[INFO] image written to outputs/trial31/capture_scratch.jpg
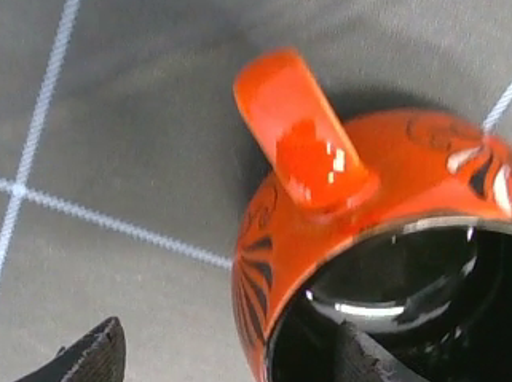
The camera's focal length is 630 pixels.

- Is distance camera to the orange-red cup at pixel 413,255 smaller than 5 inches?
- no
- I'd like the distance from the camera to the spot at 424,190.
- Roughly 4.8 inches.
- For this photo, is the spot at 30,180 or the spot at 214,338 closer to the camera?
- The closer one is the spot at 30,180.
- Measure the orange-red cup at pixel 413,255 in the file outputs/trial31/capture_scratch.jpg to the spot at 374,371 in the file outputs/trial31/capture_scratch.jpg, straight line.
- They're about 2.6 inches apart.
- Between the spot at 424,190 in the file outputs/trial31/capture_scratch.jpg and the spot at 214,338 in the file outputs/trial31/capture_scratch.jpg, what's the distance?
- It comes to 4.1 inches.
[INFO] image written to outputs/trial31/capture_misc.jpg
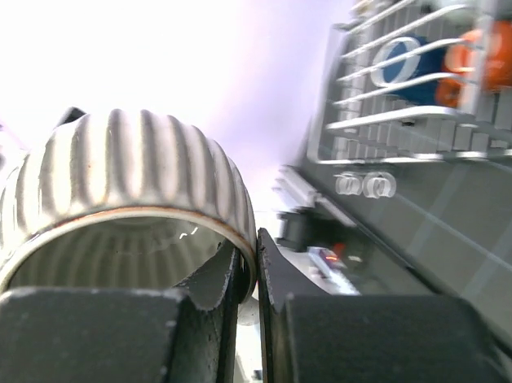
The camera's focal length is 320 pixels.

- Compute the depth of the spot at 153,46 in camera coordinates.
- It's roughly 27.5 inches from the lens.
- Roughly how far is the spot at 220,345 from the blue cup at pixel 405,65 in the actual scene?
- I get 18.5 inches.
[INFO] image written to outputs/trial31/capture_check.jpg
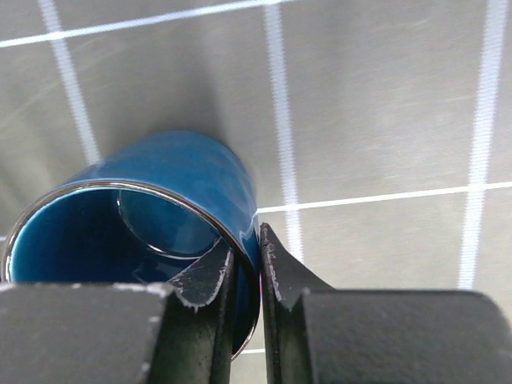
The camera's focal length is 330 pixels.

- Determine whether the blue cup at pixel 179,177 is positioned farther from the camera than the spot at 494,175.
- no
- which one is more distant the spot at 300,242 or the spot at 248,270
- That would be the spot at 300,242.
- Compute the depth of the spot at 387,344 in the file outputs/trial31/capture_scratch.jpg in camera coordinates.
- The camera is 6.7 inches from the spot at 387,344 in the file outputs/trial31/capture_scratch.jpg.
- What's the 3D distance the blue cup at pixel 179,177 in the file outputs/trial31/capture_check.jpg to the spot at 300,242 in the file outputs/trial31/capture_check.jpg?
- That's roughly 4.1 inches.
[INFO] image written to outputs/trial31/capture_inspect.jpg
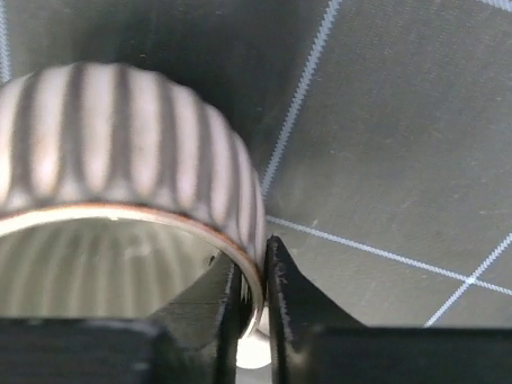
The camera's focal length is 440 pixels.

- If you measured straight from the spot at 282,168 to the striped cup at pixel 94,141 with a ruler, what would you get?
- They're about 3.6 inches apart.
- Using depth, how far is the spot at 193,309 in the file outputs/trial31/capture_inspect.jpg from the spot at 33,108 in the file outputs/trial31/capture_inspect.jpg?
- Close to 2.4 inches.
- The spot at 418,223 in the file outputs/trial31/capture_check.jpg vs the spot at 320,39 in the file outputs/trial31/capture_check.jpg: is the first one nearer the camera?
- no
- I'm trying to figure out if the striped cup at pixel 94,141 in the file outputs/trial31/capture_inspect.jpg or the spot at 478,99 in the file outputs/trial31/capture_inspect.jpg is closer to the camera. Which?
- I'd say the striped cup at pixel 94,141 in the file outputs/trial31/capture_inspect.jpg.
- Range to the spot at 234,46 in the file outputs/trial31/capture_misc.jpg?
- Around 29.6 inches.
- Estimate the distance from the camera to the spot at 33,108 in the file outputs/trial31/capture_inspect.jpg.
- The spot at 33,108 in the file outputs/trial31/capture_inspect.jpg sits about 4.1 inches away.
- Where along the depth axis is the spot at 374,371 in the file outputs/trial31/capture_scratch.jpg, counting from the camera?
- 4.3 inches.
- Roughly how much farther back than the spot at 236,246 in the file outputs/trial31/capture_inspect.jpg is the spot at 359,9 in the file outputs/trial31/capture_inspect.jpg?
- About 1.0 inches.
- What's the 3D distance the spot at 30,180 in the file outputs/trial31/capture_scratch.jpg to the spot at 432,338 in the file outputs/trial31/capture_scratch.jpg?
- Just about 4.7 inches.
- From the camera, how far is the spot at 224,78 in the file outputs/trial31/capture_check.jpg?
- Around 6.6 inches.
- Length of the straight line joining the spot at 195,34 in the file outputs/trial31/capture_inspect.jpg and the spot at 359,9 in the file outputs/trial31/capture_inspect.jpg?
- About 2.2 inches.
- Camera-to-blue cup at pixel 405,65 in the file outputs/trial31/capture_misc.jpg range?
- 17.0 inches or so.
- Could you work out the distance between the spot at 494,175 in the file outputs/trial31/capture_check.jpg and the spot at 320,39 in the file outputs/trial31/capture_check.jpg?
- I'd say 4.8 inches.
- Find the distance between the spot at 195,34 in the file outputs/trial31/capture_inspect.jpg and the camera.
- About 5.9 inches from the camera.
